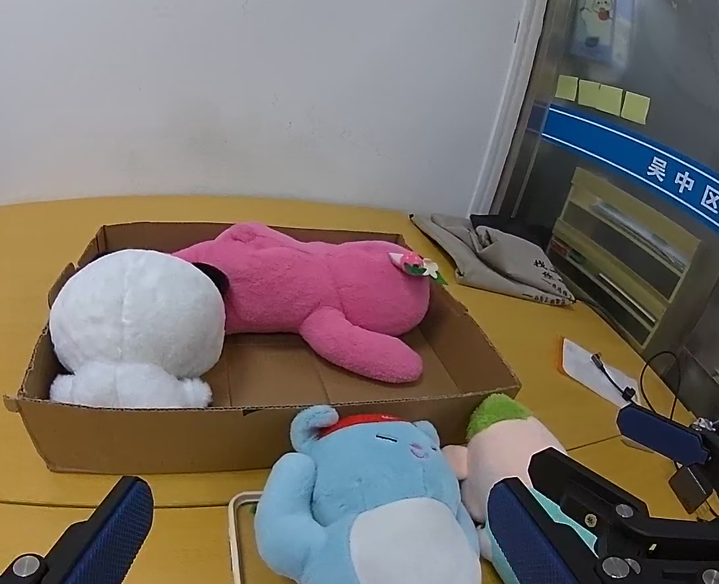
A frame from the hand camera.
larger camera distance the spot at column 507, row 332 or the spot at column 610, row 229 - the spot at column 610, row 229
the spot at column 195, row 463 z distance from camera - 289mm
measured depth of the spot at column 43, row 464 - 249mm
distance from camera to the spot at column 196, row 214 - 799mm
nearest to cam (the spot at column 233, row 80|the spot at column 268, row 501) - the spot at column 268, row 501
